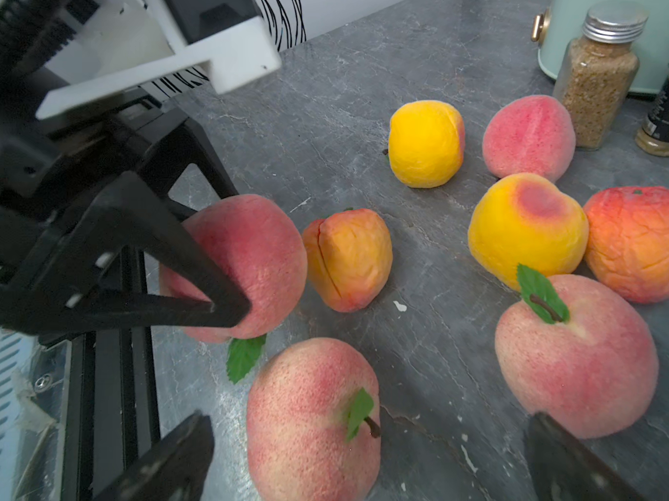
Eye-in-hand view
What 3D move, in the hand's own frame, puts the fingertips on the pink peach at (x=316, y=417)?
2.6 cm left, then 6.5 cm down, then 3.5 cm forward.
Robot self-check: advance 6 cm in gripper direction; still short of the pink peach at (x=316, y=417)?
No.
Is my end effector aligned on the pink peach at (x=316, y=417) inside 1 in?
No.
